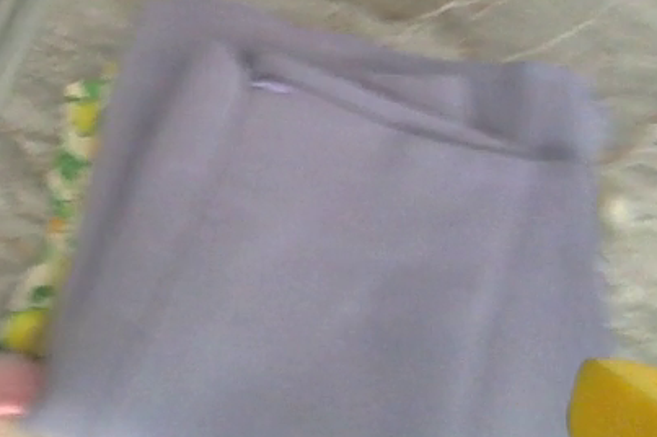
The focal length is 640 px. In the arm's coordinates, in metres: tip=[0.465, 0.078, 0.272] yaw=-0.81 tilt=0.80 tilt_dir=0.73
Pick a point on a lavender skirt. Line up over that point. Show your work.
Lavender skirt: pixel (346, 286)
Going straight down, the gripper lands at: (234, 393)
Error right in the image ≈ 0.047 m
Error up in the image ≈ 0.044 m
Image right, in the arm's axes = (cos(yaw), sin(yaw)) = (cos(-0.81), sin(-0.81)) = (0.689, -0.724)
Image up, in the arm's axes = (-sin(yaw), cos(yaw)) = (0.724, 0.689)
Move = error right · image right + error up · image up = 0.047 · (0.689, -0.724) + 0.044 · (0.724, 0.689) = (0.064, -0.004) m
Target = tip + move = (0.465, 0.078) + (0.064, -0.004) = (0.529, 0.074) m
Distance to move = √(0.064² + (-0.004)²) = 0.064 m
Lined up already (within 0.02 m)? 0.064 ≥ 0.02, so no
